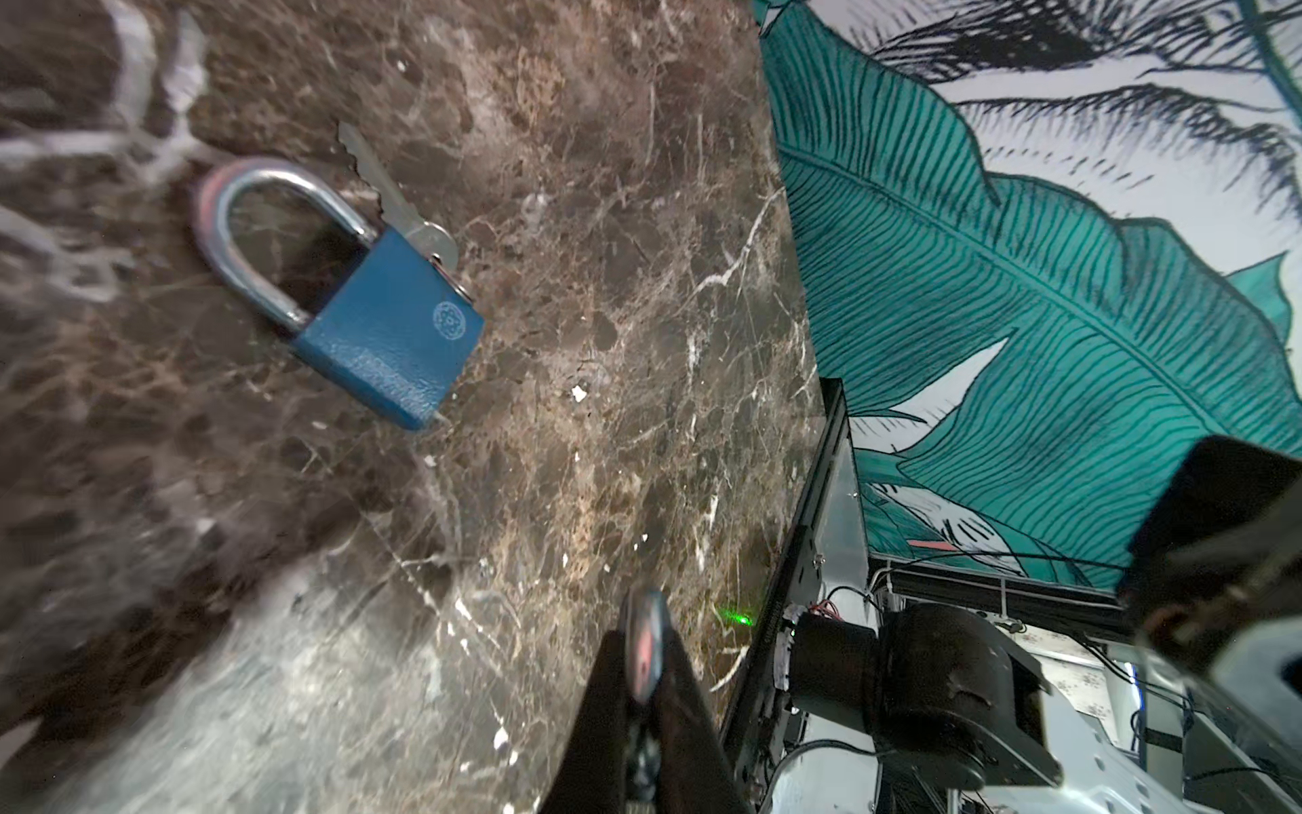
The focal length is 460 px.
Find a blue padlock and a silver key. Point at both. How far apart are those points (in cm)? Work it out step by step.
Blue padlock: at (390, 337), depth: about 11.3 cm
Silver key: at (427, 235), depth: about 13.3 cm
Difference in the image plane: about 3.0 cm
Depth difference = 13.3 - 11.3 = 2.0 cm
Straight-line distance = sqrt(difference in the image plane^2 + depth difference^2) = sqrt(3.0^2 + 2.0^2) = 3.6 cm
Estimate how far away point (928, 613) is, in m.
0.292
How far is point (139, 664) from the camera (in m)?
0.087
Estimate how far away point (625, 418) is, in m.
0.212
